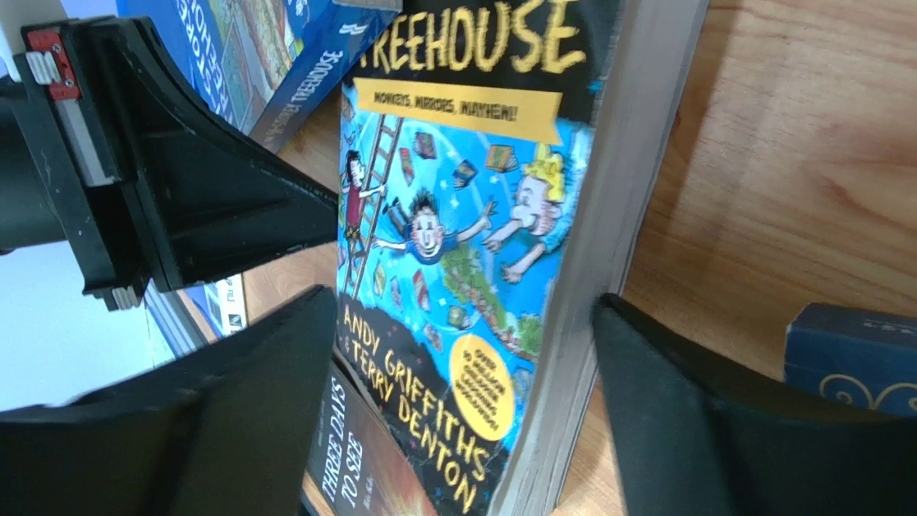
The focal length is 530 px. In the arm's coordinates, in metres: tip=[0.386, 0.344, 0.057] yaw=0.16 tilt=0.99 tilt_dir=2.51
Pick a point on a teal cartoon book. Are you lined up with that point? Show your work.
Teal cartoon book: pixel (463, 218)
Going straight down, the gripper lands at: (488, 291)
Offset right in the picture ≈ -0.011 m
Offset up in the picture ≈ 0.020 m
Picture right, in the arm's axes = (cos(yaw), sin(yaw)) = (cos(0.16), sin(0.16)) = (0.987, 0.159)
Picture up, in the arm's axes = (-sin(yaw), cos(yaw)) = (-0.159, 0.987)
Move = offset right * picture right + offset up * picture up = -0.011 * (0.987, 0.159) + 0.020 * (-0.159, 0.987) = (-0.014, 0.018) m
Goal = tip + move = (0.386, 0.344) + (-0.014, 0.018) = (0.372, 0.362) m
Length of the move = sqrt((-0.014)^2 + 0.018^2) = 0.023 m
Lined up (within 0.02 m)? 0.023 >= 0.02, so no
